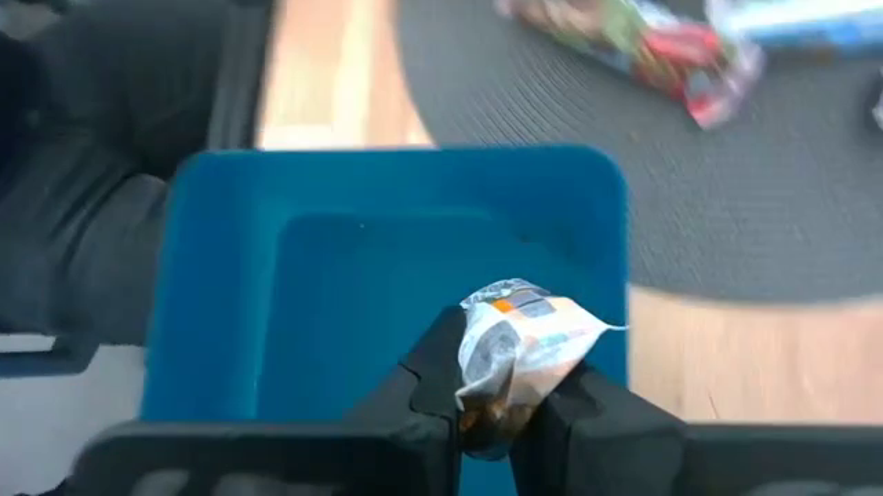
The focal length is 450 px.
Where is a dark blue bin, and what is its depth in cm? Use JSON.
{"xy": [326, 245], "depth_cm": 24.9}
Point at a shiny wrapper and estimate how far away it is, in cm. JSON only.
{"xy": [700, 64], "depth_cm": 19.9}
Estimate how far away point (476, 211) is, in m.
0.23
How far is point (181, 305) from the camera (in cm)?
19.5
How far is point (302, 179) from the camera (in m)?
0.22
